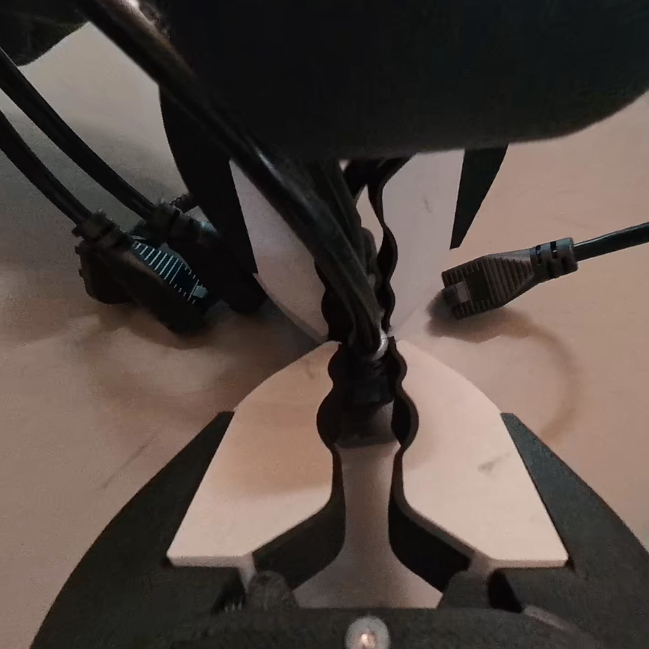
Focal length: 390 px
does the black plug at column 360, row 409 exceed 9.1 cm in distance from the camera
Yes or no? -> Yes
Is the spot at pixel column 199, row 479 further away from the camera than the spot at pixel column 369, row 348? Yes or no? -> No
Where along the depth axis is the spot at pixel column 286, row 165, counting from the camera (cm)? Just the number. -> 7.8
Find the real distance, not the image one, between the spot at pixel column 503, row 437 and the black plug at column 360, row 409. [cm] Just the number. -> 9.1
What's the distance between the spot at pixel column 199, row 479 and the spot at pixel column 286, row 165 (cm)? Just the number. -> 6.3
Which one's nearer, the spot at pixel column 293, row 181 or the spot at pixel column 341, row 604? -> spot at pixel column 293, row 181
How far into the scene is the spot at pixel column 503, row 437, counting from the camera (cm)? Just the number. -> 8.1
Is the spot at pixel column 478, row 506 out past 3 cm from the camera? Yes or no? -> Yes
